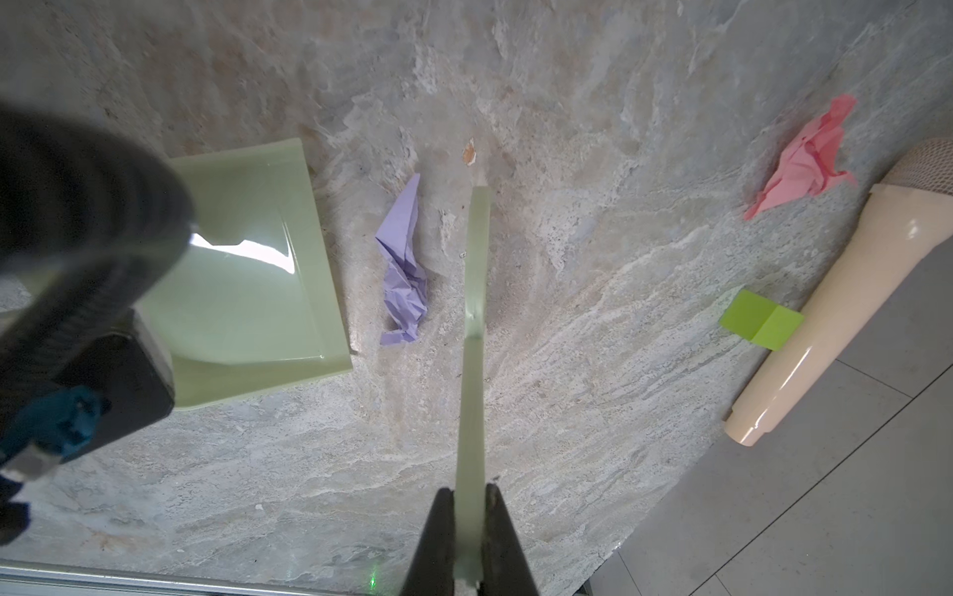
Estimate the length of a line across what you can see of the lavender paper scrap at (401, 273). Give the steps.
Real span ≈ 8.8 cm
Edge pixels: (397, 197), (405, 342)
Span in the image = √((405 − 397)² + (342 − 197)²) = 145 px
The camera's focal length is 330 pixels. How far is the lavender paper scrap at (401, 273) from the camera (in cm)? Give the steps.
Depth = focal length × real span / span in the image = 330 × 8.8 / 145 = 20.0 cm
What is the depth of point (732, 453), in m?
0.38
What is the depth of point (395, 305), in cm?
22.0
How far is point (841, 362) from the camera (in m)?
0.33
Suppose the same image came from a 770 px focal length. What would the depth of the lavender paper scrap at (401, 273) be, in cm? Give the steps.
Depth = focal length × real span / span in the image = 770 × 8.8 / 145 = 46.7 cm
